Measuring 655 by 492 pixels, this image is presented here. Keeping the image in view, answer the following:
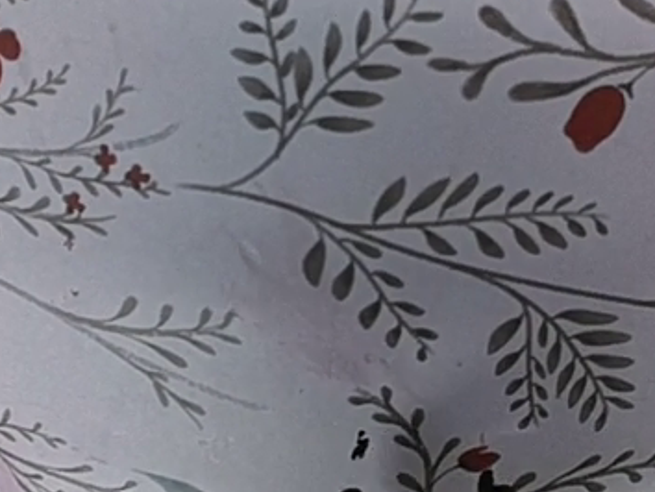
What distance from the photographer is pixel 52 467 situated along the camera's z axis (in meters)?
0.117

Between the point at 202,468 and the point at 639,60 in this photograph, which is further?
the point at 202,468

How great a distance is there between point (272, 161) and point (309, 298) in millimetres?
22

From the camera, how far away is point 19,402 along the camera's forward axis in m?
0.114

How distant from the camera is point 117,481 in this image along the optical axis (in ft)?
0.377

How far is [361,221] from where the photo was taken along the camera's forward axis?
0.311 ft

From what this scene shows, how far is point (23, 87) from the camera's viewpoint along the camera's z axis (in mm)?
97

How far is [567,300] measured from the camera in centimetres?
9.4

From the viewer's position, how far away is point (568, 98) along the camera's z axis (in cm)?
8.6

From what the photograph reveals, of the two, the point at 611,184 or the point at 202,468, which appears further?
the point at 202,468

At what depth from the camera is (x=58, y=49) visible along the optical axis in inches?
3.72

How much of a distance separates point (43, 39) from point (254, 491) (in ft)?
0.283

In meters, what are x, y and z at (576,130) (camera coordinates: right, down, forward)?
(0.036, -0.017, 0.087)

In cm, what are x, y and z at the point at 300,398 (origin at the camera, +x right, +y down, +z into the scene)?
(-0.5, 2.5, 10.4)

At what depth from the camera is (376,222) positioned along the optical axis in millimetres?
95

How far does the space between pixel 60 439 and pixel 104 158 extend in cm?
5.7

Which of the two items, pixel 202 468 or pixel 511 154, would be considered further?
pixel 202 468

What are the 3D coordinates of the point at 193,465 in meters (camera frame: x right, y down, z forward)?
(-0.025, 0.040, 0.111)

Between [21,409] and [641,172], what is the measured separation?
120 millimetres

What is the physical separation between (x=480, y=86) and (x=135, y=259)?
0.201 feet
